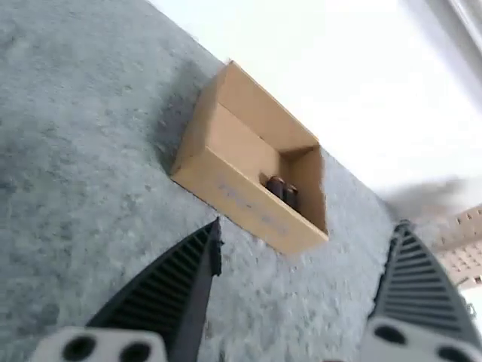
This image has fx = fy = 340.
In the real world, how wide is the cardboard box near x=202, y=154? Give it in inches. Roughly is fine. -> roughly 6 in
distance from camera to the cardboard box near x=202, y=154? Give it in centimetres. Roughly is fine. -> roughly 26 cm
